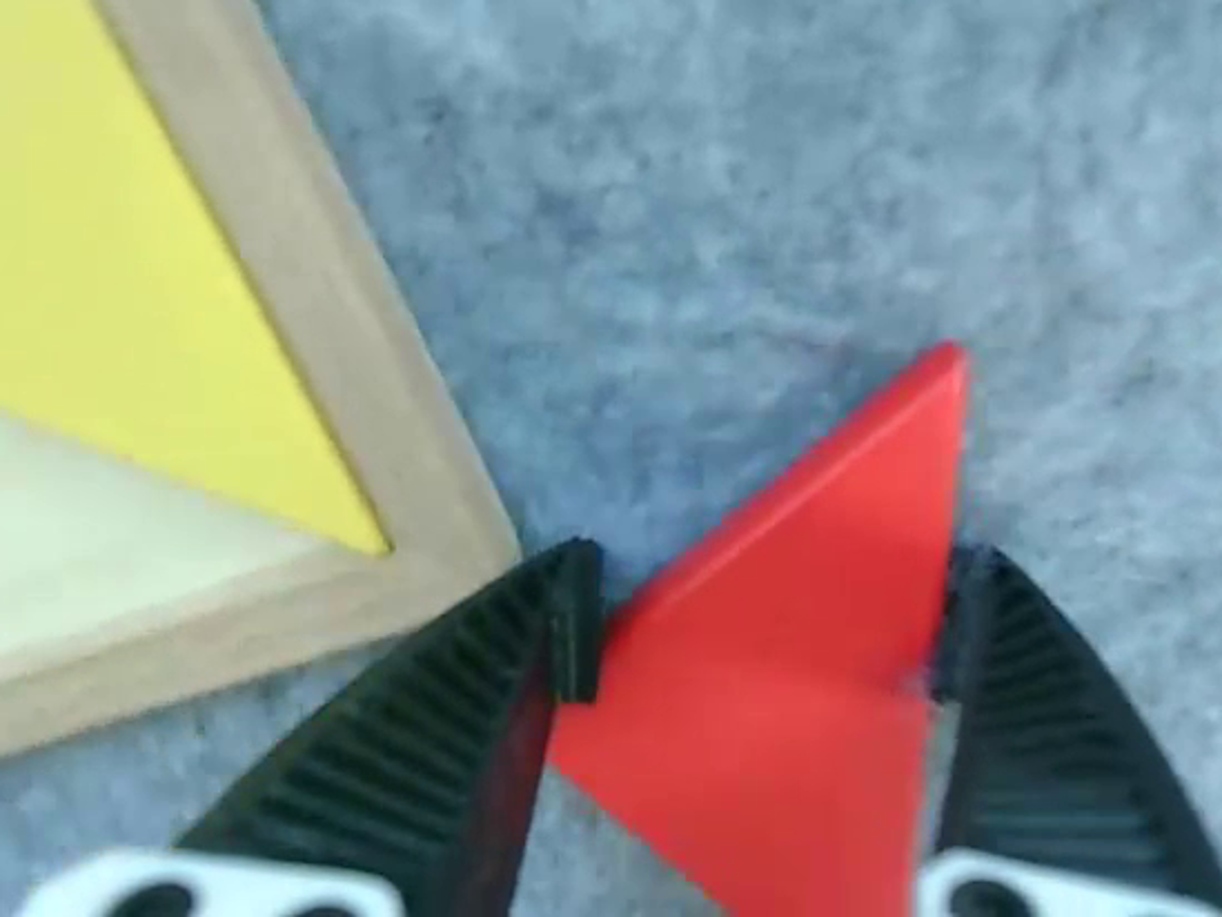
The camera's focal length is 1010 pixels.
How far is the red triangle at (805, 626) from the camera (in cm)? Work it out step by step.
Physical span ~ 3.5 cm
Edge pixels: (628, 607), (931, 640)
Apparent span = sqrt((931 - 628)**2 + (640 - 607)**2) = 305 px
Distance = focal length * physical span / apparent span = 1010 * 3.5 / 305 = 11.6 cm
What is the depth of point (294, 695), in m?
0.148
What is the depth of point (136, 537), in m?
0.140
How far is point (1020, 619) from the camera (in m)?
0.106
